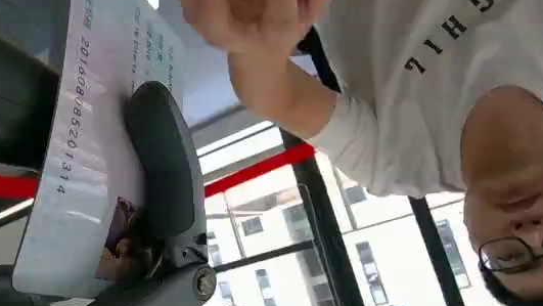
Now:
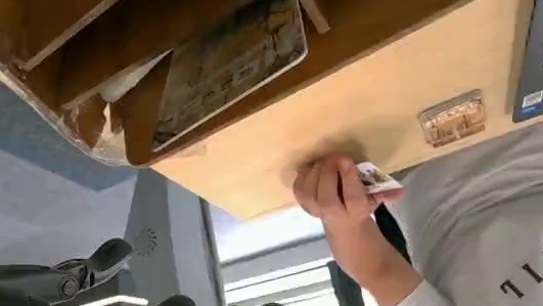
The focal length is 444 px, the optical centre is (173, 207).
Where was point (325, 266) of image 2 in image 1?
[278, 133]
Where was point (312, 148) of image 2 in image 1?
out of view
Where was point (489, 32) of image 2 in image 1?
out of view
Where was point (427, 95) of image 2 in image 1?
out of view
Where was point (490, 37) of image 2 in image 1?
out of view
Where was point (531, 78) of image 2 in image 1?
out of view
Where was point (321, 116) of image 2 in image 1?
out of view
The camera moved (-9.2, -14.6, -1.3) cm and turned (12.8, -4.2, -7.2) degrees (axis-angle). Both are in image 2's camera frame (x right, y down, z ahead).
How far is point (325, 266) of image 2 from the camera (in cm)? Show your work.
Same point in image 1: (278, 133)
Lens distortion: small
Corrected for the turn = (278, 133) rotated by (-12.8, 4.2, 7.2) degrees = (314, 248)
Parallax in y = 248 - 266 = -18 px
Pixels from centre = 248 - 207 = 41 px
Depth = (focal length * move down - pixels from centre * move ahead) / parallax = (444 * (-14.6) - 41 * (-1.3)) / (-18) = (-6482.4 - (-53.3)) / (-18) = -6429.1 / (-18) = 357.2 cm
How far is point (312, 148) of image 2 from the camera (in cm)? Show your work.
Same point in image 1: out of view, so can't triangulate
Estimated depth ≈ 48.7 cm
